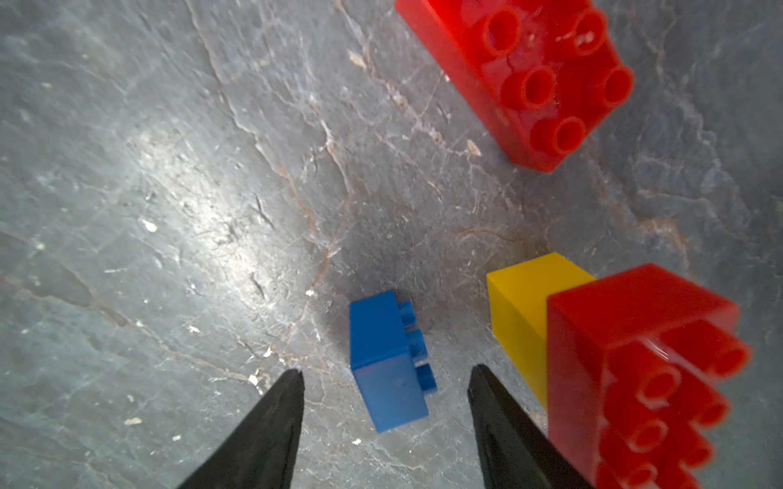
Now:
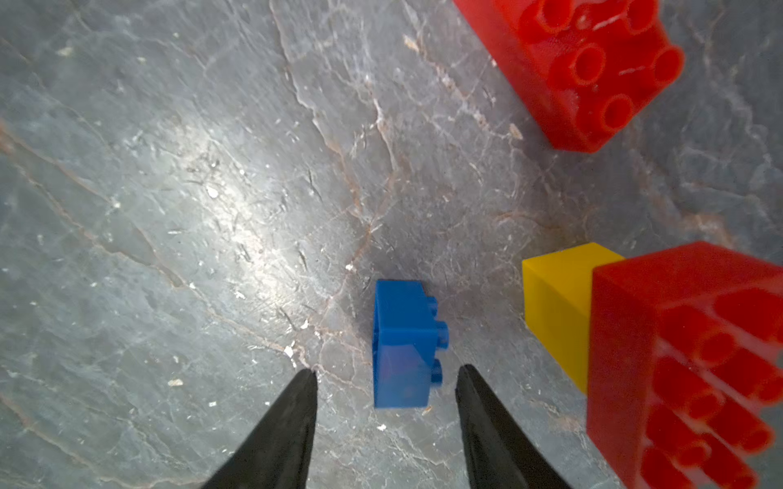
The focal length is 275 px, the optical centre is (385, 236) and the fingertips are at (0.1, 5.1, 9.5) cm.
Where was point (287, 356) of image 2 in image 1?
[252, 384]
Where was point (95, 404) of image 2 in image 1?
[45, 451]
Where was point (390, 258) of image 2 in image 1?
[352, 280]
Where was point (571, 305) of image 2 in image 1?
[530, 325]
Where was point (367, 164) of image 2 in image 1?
[319, 188]
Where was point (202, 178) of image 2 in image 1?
[136, 212]
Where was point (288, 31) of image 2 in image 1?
[218, 49]
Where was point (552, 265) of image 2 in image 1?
[514, 280]
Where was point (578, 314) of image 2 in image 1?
[536, 334]
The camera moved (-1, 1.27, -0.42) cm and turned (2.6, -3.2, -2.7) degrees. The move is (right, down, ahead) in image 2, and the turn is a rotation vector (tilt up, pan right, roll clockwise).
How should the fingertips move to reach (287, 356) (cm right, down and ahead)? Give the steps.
Match in image 1: (252, 384)
Lens distortion: small
With the camera's turn undone = (252, 384) rotated by (-2.6, 3.2, 2.7) degrees = (260, 390)
Parallax in y = 390 - 356 = 34 px
Pixels from centre = 390 - 236 = 154 px
Depth = (focal length · move down - pixels from centre · move ahead) / parallax = (275 · 1.27 - 154 · (-0.42)) / 34 = (349.25 - (-64.68)) / 34 = 413.93 / 34 = 12.2 cm
Right of the camera ≈ -4.4 cm
Down from the camera ≈ 5.0 cm
From the fingertips = (right, down, depth) - fingertips = (-4.4, 5.0, 12.2) - (0.1, 5.1, 9.5) = (-4.5, -0.1, 2.7) cm
Is that point where the fingertips would close? no
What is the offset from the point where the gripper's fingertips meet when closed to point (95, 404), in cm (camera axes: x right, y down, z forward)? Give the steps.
Match in image 1: (45, 451)
Lens distortion: small
With the camera's turn undone = (45, 451) rotated by (-2.6, 3.2, 2.7) degrees = (61, 441)
Parallax in y = 441 - 404 = 37 px
Pixels from centre = 441 - 236 = 205 px
Depth = (focal length · move down - pixels from centre · move ahead) / parallax = (275 · 1.27 - 205 · (-0.42)) / 37 = (349.25 - (-86.1)) / 37 = 435.35 / 37 = 11.8 cm
Right of the camera ≈ -12.5 cm
Down from the camera ≈ 6.8 cm
From the fingertips = (right, down, depth) - fingertips = (-12.5, 6.8, 11.8) - (0.1, 5.1, 9.5) = (-12.6, 1.7, 2.3) cm
Is that point where the fingertips would close? no
